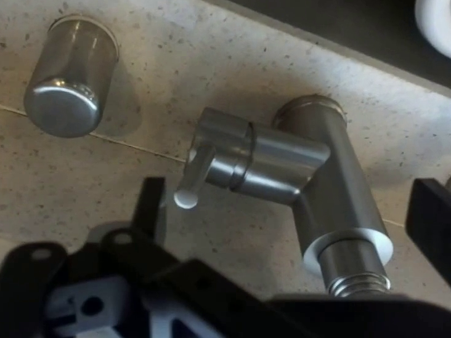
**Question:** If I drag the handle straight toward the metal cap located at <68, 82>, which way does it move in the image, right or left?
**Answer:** left

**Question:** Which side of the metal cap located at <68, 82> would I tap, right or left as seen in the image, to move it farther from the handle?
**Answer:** right

